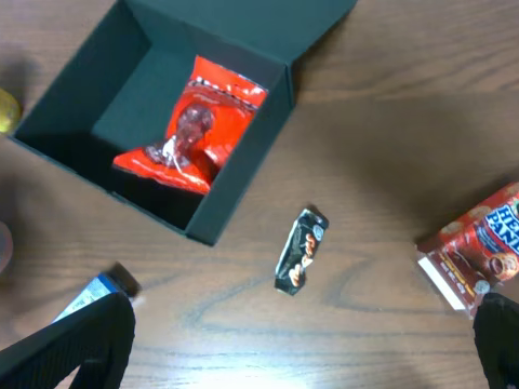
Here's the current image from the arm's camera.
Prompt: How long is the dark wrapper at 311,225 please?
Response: It's 3.2 inches long.

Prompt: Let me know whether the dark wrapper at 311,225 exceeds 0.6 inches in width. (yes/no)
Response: yes

